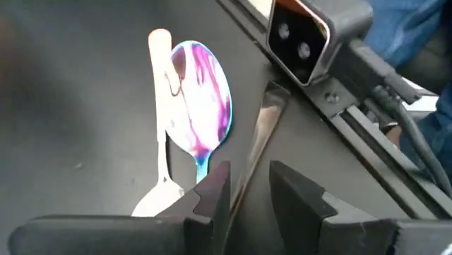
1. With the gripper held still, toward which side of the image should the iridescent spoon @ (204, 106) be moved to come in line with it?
right
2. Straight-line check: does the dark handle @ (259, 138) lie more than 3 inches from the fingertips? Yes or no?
no
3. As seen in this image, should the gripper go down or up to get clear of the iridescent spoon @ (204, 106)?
down
